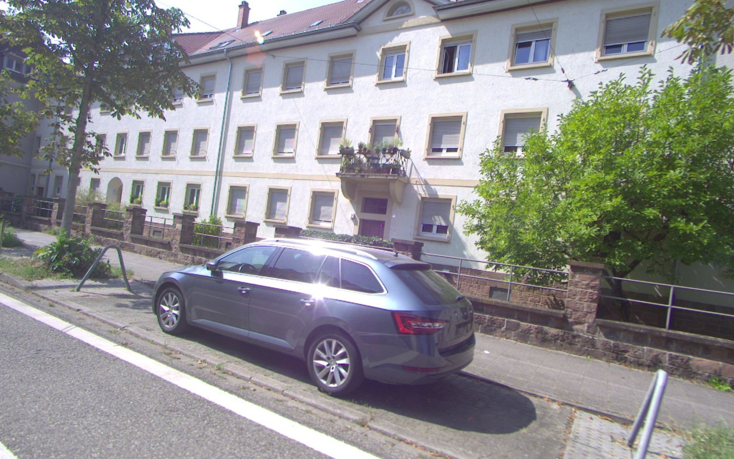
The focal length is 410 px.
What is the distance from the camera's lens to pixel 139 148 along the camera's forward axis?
85.5 feet

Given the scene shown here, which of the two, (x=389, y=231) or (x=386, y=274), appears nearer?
(x=386, y=274)

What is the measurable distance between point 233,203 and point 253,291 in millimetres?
17486

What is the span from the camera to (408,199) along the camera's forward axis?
15941 mm

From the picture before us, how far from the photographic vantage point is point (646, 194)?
8.44 metres

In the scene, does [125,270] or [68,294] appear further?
[125,270]

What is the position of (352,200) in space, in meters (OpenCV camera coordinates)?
(-0.61, -1.17, 17.21)

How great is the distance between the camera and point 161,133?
2484 centimetres

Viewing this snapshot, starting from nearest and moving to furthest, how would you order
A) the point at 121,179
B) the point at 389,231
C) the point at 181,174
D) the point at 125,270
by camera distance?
the point at 125,270 < the point at 389,231 < the point at 181,174 < the point at 121,179

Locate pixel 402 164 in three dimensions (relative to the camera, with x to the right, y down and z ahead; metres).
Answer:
(1.39, -2.44, 15.99)

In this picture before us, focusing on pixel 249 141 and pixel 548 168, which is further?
pixel 249 141

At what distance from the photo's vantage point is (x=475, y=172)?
1471 centimetres

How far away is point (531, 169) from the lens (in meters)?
11.1

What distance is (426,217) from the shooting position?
15604mm

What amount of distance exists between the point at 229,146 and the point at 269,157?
3.04 meters

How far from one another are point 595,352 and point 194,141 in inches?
877

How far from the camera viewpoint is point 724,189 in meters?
8.24

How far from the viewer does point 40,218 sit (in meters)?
18.7

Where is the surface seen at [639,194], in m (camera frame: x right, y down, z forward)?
(5.80, -0.71, 8.78)

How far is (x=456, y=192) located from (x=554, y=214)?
4843 mm

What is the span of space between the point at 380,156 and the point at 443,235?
13.7ft

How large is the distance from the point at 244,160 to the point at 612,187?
1702 centimetres

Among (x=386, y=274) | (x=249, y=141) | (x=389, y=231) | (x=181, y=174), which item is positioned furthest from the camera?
(x=181, y=174)
